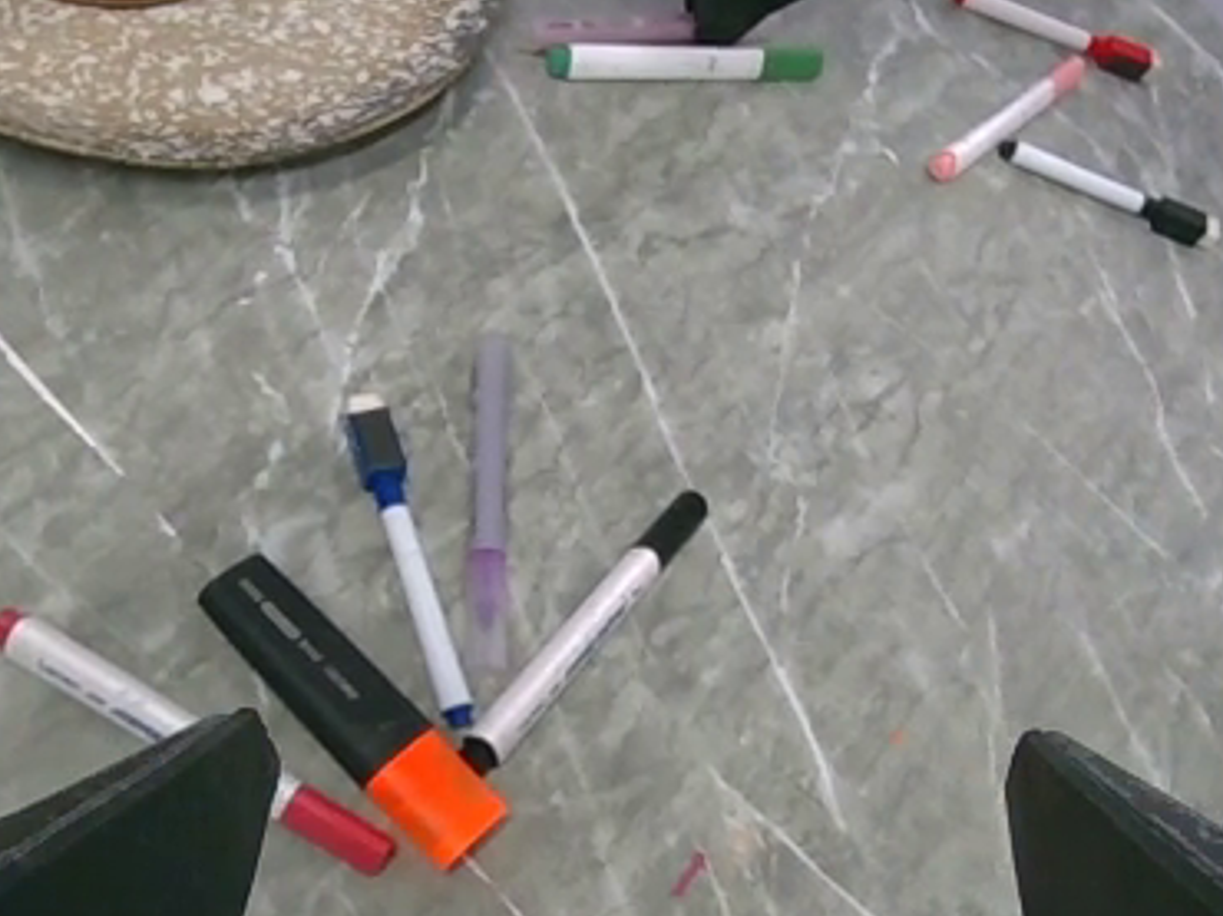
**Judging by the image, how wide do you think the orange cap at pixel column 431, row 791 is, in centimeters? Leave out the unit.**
3.3

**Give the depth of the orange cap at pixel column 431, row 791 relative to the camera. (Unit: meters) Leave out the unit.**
0.361

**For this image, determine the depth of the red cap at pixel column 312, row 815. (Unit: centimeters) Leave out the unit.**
35.3

